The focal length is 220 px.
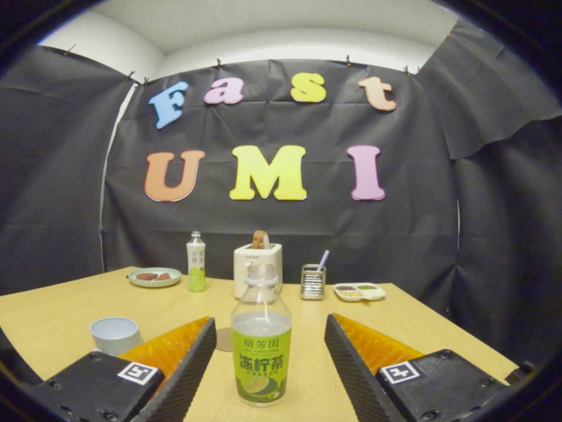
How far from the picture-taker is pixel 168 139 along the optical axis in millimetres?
1005

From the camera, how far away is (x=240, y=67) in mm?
1040

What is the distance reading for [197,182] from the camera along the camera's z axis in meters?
0.974

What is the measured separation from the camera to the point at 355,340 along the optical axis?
0.329 feet

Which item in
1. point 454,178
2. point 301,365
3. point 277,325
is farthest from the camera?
point 454,178

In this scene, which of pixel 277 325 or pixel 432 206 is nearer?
pixel 277 325

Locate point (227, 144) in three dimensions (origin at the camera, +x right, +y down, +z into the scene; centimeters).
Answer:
(-25.3, -37.0, 99.6)

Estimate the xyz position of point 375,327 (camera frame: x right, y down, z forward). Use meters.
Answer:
(0.210, 0.285, 0.384)

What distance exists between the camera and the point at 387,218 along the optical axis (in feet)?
2.916

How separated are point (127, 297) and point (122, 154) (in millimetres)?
951

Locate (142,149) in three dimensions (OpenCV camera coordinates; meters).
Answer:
(-0.758, -0.413, 1.001)

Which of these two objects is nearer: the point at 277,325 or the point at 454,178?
the point at 277,325

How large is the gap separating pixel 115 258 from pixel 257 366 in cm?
116.3

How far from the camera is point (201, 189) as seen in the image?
0.969 m

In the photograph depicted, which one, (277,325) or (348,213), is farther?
(348,213)

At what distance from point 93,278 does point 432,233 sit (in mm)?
1437

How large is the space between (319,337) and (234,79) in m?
1.366

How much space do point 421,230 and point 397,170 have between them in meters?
0.332

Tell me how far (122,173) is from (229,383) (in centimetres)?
121.8

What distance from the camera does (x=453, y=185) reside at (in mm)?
811

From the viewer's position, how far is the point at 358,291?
1.998 ft

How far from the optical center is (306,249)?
921mm

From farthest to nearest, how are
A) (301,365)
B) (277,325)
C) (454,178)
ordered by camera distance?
(454,178)
(301,365)
(277,325)
